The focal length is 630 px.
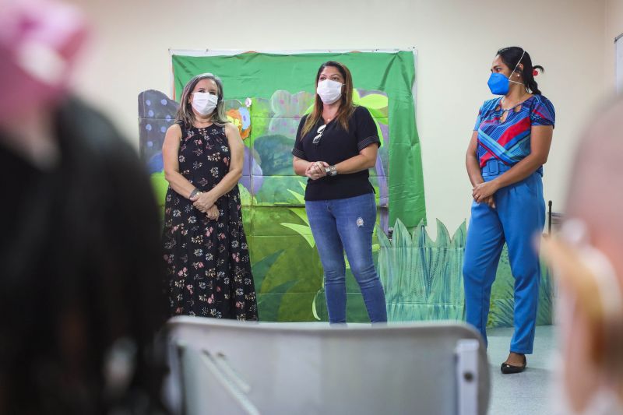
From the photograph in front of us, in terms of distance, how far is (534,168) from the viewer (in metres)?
2.83

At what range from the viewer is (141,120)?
444 cm

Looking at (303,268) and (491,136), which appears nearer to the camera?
(491,136)

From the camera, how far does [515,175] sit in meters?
2.83

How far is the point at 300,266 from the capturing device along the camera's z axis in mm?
4387

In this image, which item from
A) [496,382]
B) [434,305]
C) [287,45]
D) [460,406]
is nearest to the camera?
[460,406]

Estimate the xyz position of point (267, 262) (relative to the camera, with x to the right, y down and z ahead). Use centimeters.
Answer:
(-31, 38, 440)

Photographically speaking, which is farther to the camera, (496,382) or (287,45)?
(287,45)

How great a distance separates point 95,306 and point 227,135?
2.89 meters

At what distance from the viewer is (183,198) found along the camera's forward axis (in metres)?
3.07

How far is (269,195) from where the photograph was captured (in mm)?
4375

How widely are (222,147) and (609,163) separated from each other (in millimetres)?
2833

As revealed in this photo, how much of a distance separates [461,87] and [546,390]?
8.20 ft

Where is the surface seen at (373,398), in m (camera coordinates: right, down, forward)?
(0.09, 0.27, 0.88)

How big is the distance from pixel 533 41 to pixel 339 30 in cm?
137

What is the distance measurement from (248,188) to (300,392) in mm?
3545

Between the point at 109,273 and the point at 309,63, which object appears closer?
the point at 109,273

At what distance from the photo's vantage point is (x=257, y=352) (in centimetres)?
90

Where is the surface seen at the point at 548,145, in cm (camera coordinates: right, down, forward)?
(104, -27, 279)

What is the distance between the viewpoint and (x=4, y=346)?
0.35 m

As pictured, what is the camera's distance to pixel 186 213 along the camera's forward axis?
305 cm

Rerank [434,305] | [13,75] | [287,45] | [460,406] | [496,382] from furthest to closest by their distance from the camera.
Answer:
[287,45]
[434,305]
[496,382]
[460,406]
[13,75]

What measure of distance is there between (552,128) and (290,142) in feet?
6.51
